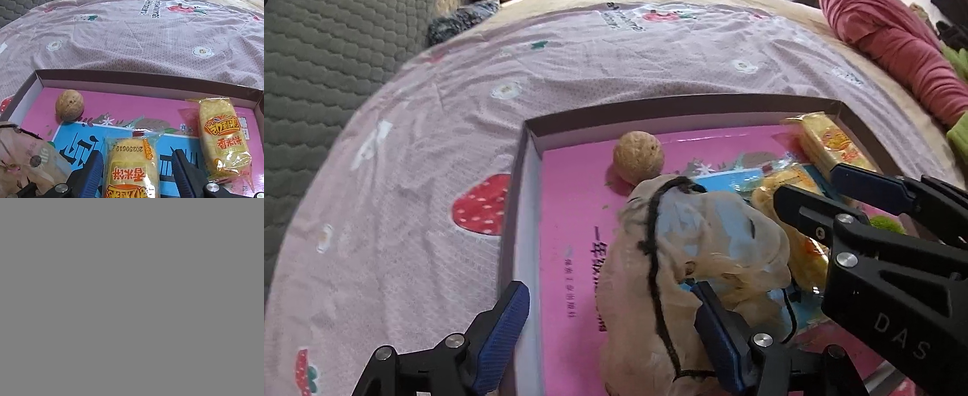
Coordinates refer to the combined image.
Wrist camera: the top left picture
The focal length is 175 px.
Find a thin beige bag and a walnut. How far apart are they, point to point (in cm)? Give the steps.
Thin beige bag: pixel (6, 166), depth ≈ 9.5 cm
Walnut: pixel (69, 105), depth ≈ 17.7 cm
Difference in the image plane ≈ 5.0 cm
Depth difference = 17.7 − 9.5 = 8.2 cm
Straight-line distance = √(difference in the image plane² + depth difference²) = √(5.0² + 8.2²) = 9.6 cm
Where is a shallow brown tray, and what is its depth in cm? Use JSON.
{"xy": [140, 77], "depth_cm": 19.9}
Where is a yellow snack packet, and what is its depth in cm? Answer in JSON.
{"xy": [131, 191], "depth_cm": 11.2}
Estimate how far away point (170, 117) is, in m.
0.187
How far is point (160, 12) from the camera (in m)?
0.402
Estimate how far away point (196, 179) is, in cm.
8.5
